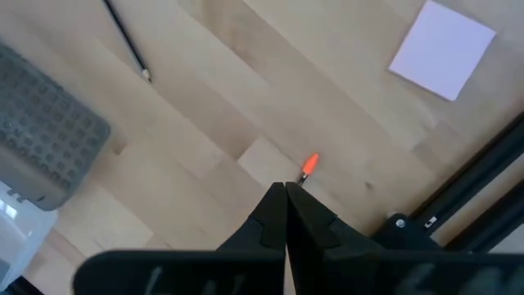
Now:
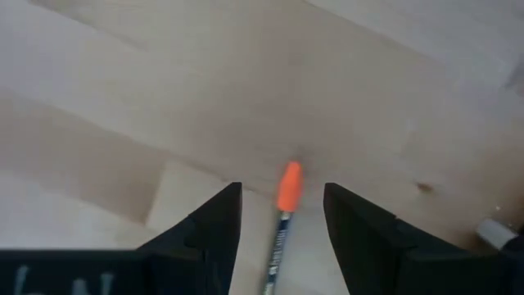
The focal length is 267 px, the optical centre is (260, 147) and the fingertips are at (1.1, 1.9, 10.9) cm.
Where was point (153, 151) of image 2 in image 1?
[254, 127]
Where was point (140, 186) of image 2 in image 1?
[238, 140]
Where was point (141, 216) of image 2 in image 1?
[235, 156]
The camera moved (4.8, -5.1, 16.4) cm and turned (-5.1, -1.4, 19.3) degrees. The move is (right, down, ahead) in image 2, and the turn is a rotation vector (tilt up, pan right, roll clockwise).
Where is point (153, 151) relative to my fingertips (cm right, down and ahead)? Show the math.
Same point in image 1: (254, 127)
Lens distortion: small
Without the rotation = (254, 127) rotated by (5.1, 1.4, -19.3) degrees = (250, 105)
Disparity in x = 250 − 153 = 97 px
Pixels from centre = 250 − 260 = -10 px
Depth = (focal length × move right − pixels from centre × move ahead) ÷ disparity = (267 × 4.8 − (-10) × 16.4) ÷ 97 = (1281.6 − (-164)) ÷ 97 = 1445.6 ÷ 97 = 14.9 cm
Right of the camera = (x − centre x) × depth ÷ focal length = (153 − 260) × 14.9 ÷ 267 = -6.0 cm
Down from the camera = (y − centre y) × depth ÷ focal length = (151 − 147) × 14.9 ÷ 267 = 0.2 cm
From the fingertips = (right, down, depth) − fingertips = (-6.0, 0.2, 14.9) − (1.1, 1.9, 10.9) = (-7.1, -1.7, 4.0) cm
Would the fingertips close on that exact spot? no
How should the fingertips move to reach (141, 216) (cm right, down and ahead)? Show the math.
Same point in image 1: (235, 156)
Lens distortion: small
Without the rotation = (235, 156) rotated by (5.1, 1.4, -19.3) degrees = (242, 139)
Disparity in x = 242 − 141 = 101 px
Pixels from centre = 242 − 260 = -18 px
Depth = (focal length × move right − pixels from centre × move ahead) ÷ disparity = (267 × 4.8 − (-18) × 16.4) ÷ 101 = (1281.6 − (-295.2)) ÷ 101 = 1576.8 ÷ 101 = 15.6 cm
Right of the camera = (x − centre x) × depth ÷ focal length = (141 − 260) × 15.6 ÷ 267 = -7.0 cm
Down from the camera = (y − centre y) × depth ÷ focal length = (216 − 147) × 15.6 ÷ 267 = 4.0 cm
From the fingertips = (right, down, depth) − fingertips = (-7.0, 4.0, 15.6) − (1.1, 1.9, 10.9) = (-8.1, 2.1, 4.7) cm
Would the fingertips close on that exact spot? no
